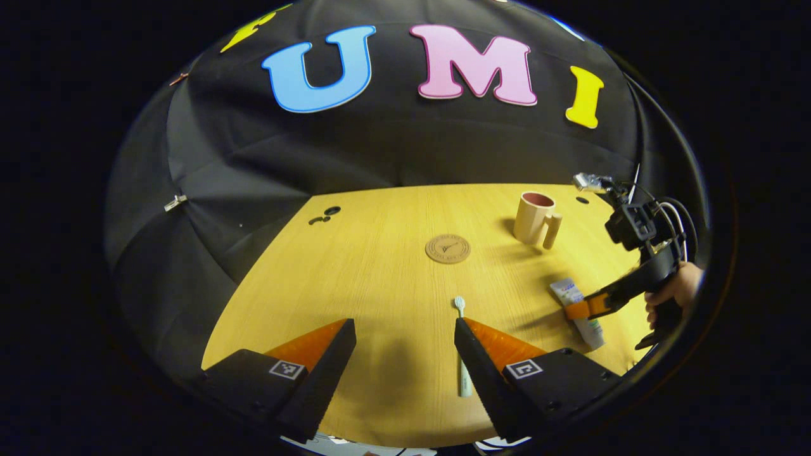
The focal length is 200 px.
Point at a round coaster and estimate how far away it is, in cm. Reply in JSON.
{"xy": [446, 247], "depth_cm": 39.2}
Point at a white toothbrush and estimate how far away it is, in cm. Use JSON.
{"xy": [463, 382], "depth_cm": 16.9}
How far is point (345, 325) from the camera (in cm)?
13.3
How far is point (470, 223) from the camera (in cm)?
45.8
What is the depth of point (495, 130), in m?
0.493
